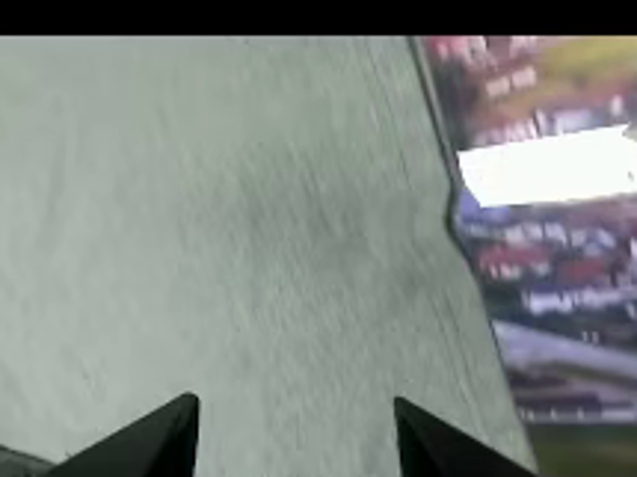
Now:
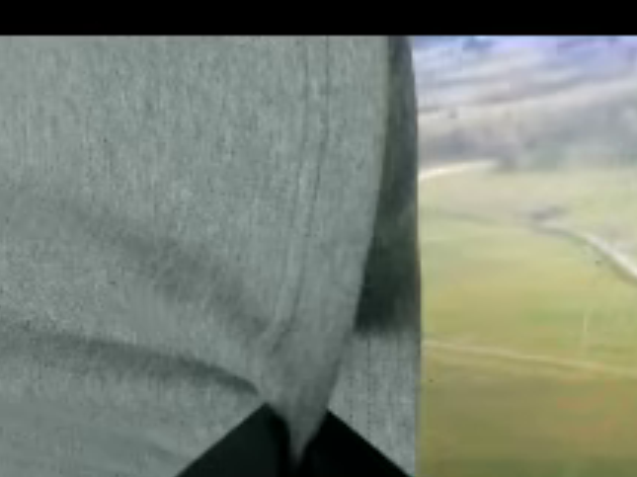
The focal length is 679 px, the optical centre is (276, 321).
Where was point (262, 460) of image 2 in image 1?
on the gripper
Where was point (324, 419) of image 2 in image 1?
on the gripper
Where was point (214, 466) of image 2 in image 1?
on the gripper
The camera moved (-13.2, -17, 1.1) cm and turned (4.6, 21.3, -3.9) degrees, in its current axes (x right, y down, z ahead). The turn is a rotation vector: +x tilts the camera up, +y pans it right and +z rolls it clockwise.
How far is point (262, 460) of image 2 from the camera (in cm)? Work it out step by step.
In image 1: it moves with the camera, so can't triangulate
Estimated depth ≈ 12.5 cm
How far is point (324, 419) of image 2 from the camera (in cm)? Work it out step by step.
In image 1: it moves with the camera, so can't triangulate
Estimated depth ≈ 14.5 cm
